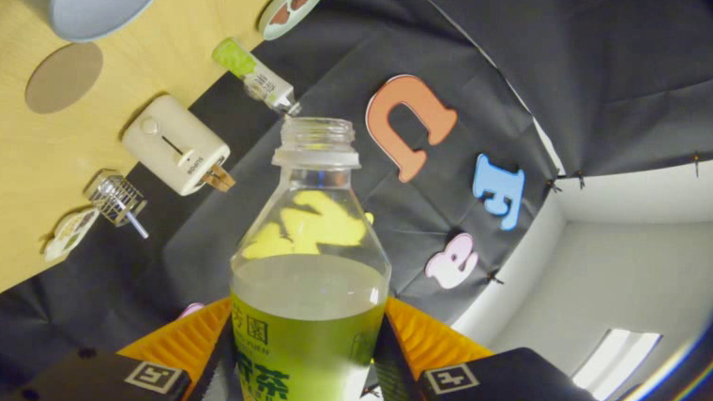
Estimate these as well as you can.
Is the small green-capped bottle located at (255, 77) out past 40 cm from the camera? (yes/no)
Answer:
Yes.
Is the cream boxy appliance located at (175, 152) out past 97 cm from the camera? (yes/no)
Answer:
No.
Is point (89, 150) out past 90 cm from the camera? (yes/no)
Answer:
No.
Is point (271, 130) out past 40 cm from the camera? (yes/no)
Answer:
Yes.
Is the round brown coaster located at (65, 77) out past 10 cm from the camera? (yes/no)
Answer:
Yes.
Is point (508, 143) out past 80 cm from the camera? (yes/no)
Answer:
Yes.
